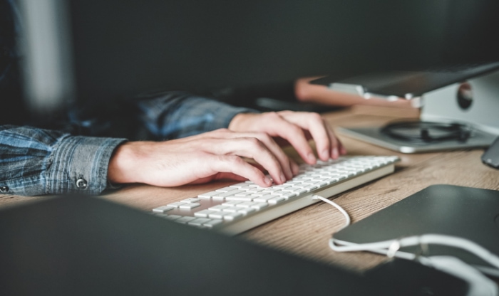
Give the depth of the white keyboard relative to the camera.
Maybe 72.7 cm.
